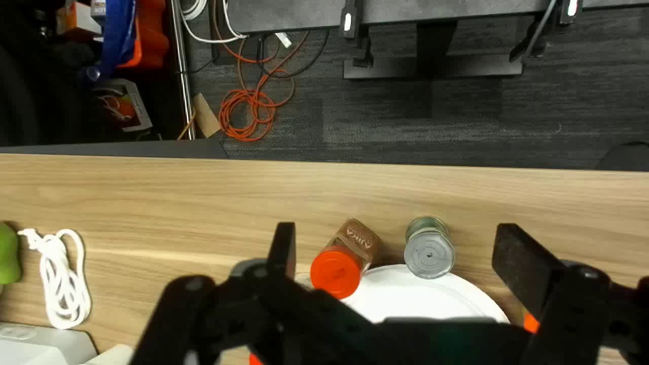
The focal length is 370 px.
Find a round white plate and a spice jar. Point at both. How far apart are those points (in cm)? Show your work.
Round white plate: pixel (393, 294), depth ≈ 41.1 cm
Spice jar: pixel (343, 260), depth ≈ 31.0 cm
Offset in the image plane ≈ 8.4 cm
Depth offset = 41.1 − 31.0 = 10.1 cm
Total distance = √(offset in the image plane² + depth offset²) = √(8.4² + 10.1²) = 13.1 cm
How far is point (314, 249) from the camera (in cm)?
43.0
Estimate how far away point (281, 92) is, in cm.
151.9
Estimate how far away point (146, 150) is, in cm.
113.7
